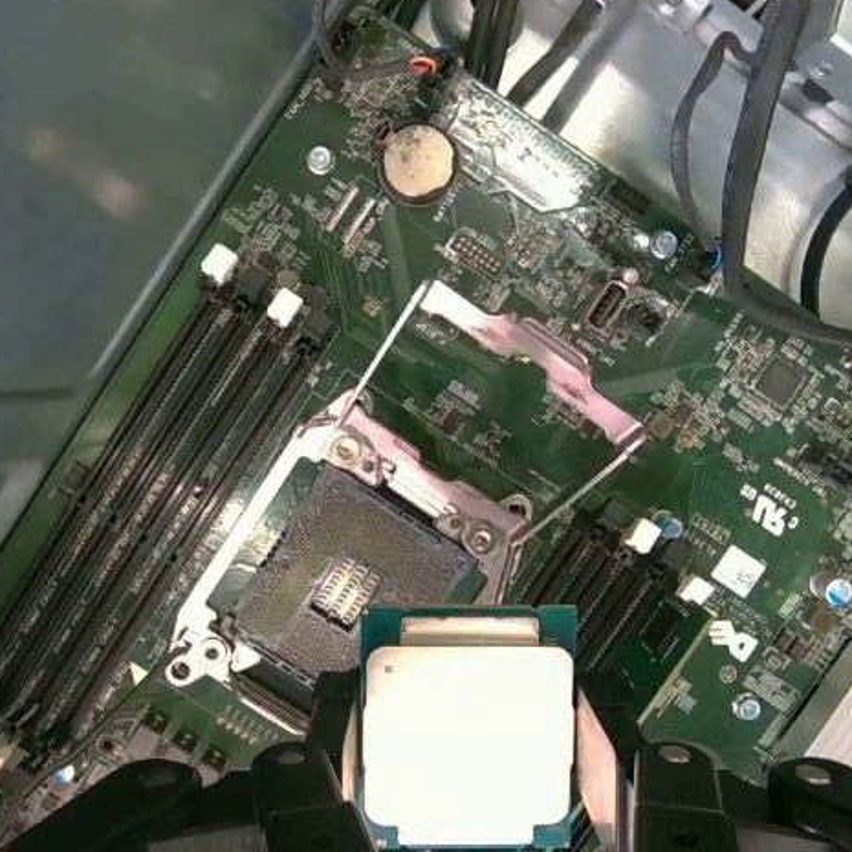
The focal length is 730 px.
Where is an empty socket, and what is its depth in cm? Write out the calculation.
Position in the image: (328, 587)
Endpoints: (298, 671), (403, 510)
Size in the image = sqrt((403 - 298)**2 + (671 - 510)**2) = 192 px
True size ~ 5.7 cm
Depth = focal length * true size / size in the image = 730 * 5.7 / 192 = 21.7 cm
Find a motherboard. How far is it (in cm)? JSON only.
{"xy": [796, 433], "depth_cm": 21.6}
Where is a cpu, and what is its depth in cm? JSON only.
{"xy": [466, 744], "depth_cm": 14.2}
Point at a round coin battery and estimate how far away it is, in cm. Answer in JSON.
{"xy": [415, 162], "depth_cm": 20.2}
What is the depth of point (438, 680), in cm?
14.1
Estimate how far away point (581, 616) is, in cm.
21.5
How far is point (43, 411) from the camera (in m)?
0.19
